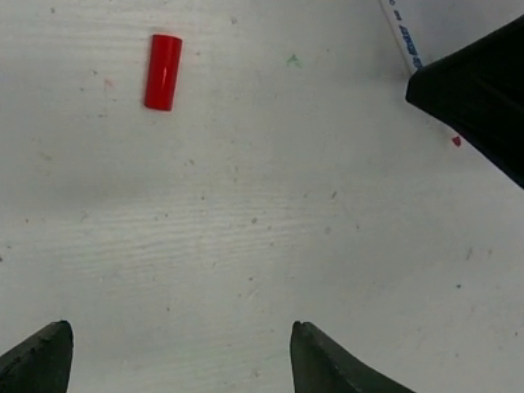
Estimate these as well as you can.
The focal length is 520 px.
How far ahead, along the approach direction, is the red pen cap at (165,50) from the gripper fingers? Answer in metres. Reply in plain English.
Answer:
Estimated 0.122 meters.
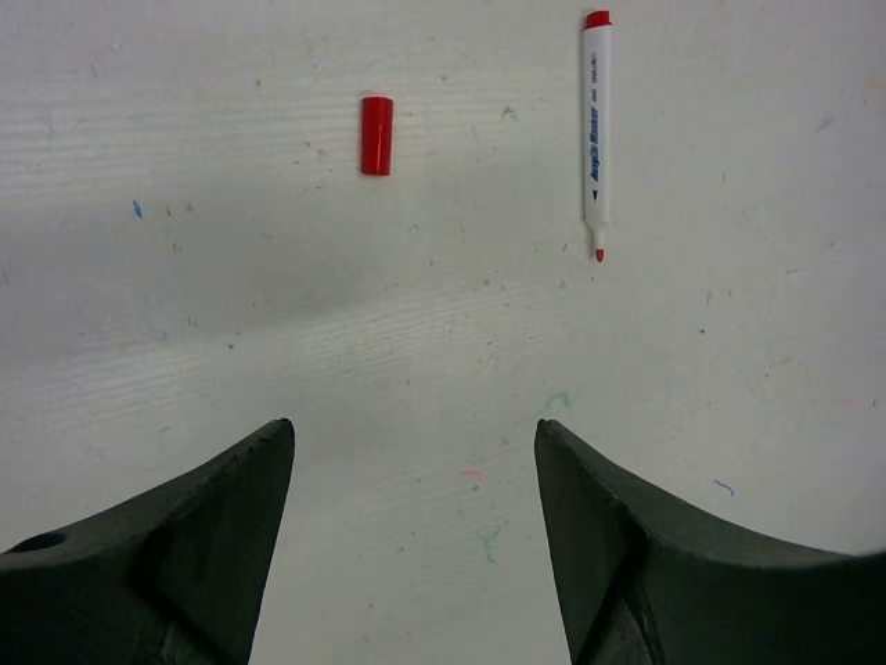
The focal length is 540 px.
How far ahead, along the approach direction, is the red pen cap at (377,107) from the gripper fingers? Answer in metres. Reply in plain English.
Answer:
Estimated 0.133 meters.
